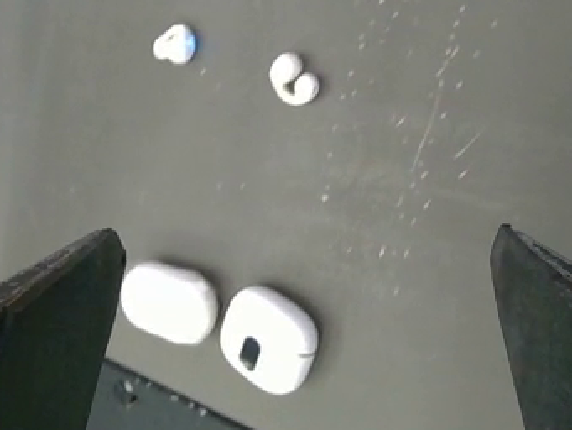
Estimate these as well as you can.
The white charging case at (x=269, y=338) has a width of 53 millimeters.
